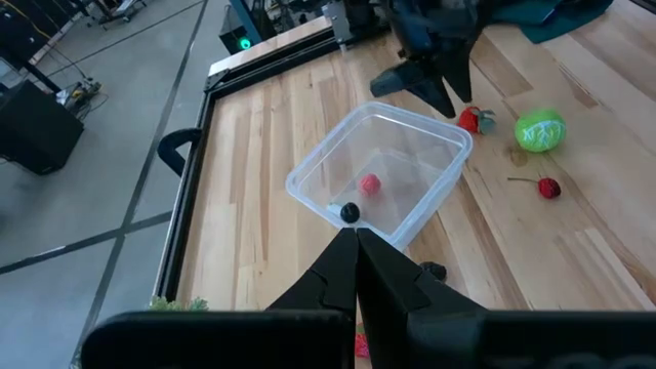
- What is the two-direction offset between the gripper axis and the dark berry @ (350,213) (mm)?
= right: 12, down: 111
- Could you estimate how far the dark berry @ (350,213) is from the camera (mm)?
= 400
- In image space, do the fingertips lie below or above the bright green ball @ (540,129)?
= below
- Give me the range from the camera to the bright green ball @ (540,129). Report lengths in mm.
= 357
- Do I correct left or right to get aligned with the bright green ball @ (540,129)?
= right
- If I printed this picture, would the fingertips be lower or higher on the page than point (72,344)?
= higher
